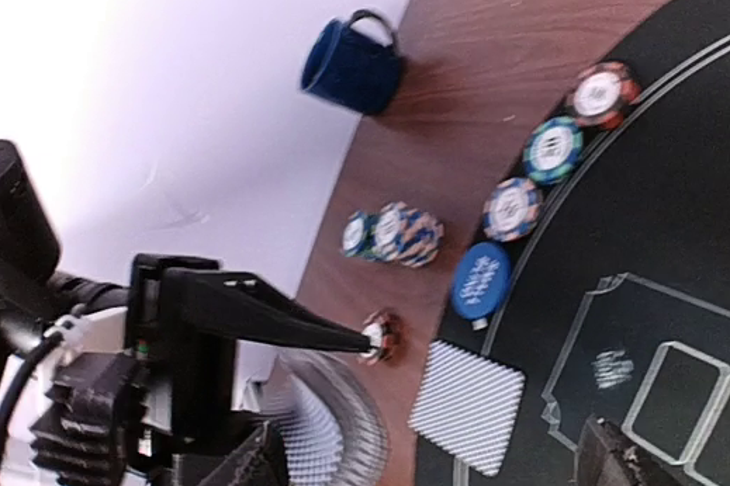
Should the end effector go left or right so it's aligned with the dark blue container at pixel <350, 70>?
Left
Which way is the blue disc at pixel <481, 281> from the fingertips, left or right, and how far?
3.1cm right
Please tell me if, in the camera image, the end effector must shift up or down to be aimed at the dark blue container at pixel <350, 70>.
Up
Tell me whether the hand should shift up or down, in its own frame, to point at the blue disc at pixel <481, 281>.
Down
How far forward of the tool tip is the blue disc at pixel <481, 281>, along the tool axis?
18.2cm
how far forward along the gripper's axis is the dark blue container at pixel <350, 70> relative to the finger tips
41.8cm
